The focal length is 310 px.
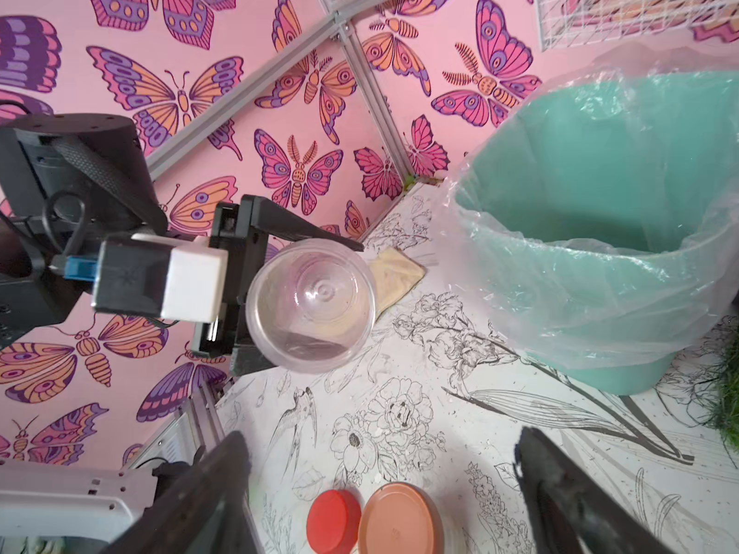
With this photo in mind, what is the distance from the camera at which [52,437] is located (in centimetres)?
62.2

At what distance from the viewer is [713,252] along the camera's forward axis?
17.5cm

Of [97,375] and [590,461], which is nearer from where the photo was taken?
[590,461]

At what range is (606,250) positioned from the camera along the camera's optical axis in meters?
0.20

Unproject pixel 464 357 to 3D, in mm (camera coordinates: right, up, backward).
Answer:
(151, -117, -486)

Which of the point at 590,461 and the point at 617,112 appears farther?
the point at 590,461

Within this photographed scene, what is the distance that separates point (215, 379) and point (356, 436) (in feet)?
1.47

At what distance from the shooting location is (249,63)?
0.60 metres

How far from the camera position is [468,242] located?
27.1 cm

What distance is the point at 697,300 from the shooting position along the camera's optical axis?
0.19 metres

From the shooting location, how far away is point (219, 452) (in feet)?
0.28

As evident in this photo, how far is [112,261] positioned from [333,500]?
1.356 ft

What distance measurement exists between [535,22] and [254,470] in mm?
786

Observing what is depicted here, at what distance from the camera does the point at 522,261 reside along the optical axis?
0.795 feet

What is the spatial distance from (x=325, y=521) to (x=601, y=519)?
44.7 centimetres

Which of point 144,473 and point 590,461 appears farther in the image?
point 144,473

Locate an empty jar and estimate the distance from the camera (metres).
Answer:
[314,307], 0.177 metres

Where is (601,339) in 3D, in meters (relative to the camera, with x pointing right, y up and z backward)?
(0.187, -0.046, -0.243)
